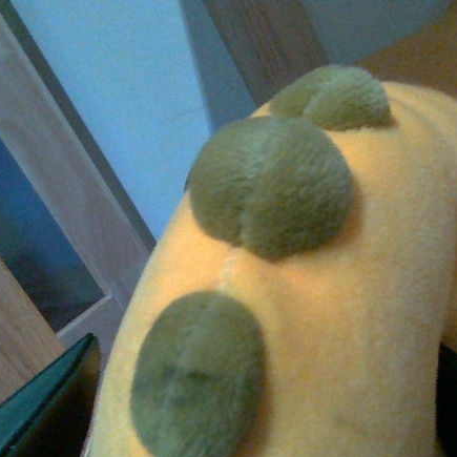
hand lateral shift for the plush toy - 0.015 m right.
